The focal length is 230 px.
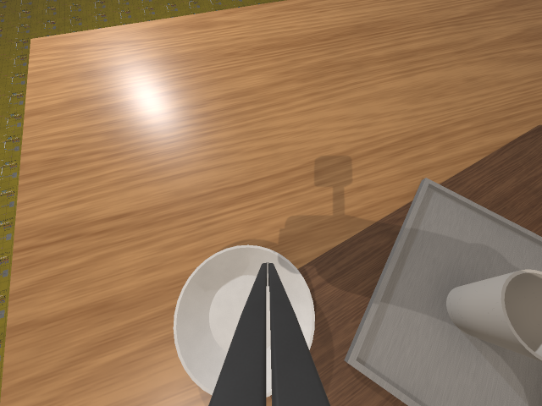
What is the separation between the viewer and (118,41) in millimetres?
452

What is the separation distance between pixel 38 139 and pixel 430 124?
2.129 ft

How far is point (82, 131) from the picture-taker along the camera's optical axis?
0.37 metres

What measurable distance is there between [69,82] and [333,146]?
478 mm

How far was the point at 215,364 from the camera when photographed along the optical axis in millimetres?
245

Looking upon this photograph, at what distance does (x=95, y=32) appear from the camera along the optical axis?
46.0 cm

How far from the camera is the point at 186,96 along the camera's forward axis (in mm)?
405

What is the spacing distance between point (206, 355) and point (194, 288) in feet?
0.23

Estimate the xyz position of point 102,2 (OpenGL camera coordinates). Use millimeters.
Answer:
(-1298, 1553, -1763)

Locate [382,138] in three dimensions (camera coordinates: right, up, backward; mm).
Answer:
(188, 110, -386)

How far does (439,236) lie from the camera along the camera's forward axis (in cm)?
31.8

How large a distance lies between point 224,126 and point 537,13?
0.80 m

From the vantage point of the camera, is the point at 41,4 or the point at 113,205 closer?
the point at 113,205

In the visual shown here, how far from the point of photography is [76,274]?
0.29 metres

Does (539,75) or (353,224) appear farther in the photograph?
(539,75)

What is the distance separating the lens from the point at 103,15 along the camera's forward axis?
170.2 cm
